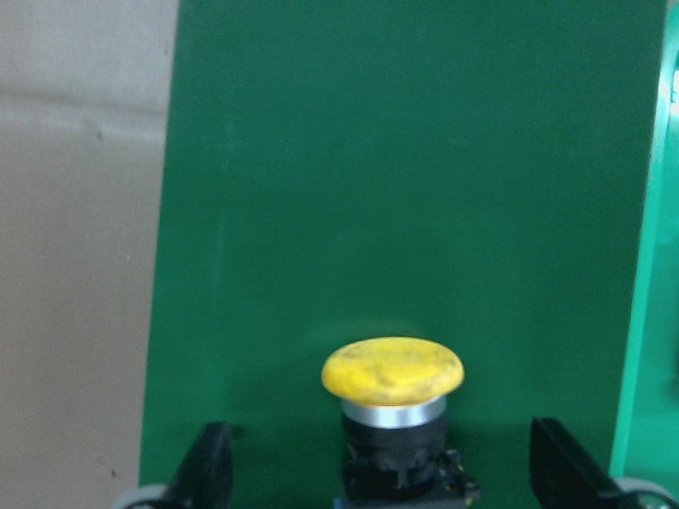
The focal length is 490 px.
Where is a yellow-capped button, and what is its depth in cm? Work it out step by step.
Pixel: (380, 371)
Opposite edges: (323, 371), (463, 371)
Span in the image = 463 − 323 = 140 px
Real span ≈ 4.1 cm
Distance = focal length × real span / span in the image = 490 × 4.1 / 140 = 14.3 cm
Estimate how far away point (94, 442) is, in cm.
21.2
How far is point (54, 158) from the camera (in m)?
0.204
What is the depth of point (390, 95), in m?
0.145
